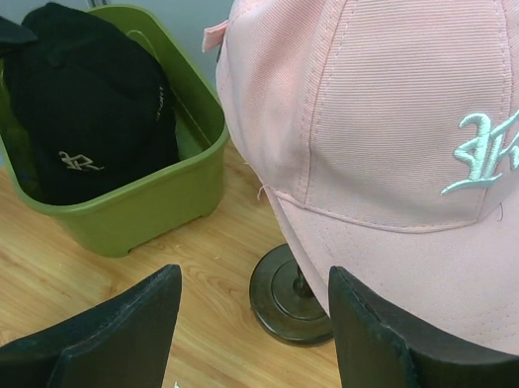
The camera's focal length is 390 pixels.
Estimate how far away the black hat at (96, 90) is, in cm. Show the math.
True size ≈ 18.7 cm
Endpoints: (17, 119), (161, 68)
Size in pixels = √((161 − 17)² + (119 − 68)²) = 153 px
Depth = focal length × true size ÷ size in pixels = 390 × 18.7 ÷ 153 = 47.7 cm
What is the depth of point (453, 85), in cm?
14.9
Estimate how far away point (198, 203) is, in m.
0.565
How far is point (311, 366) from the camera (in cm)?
51.1
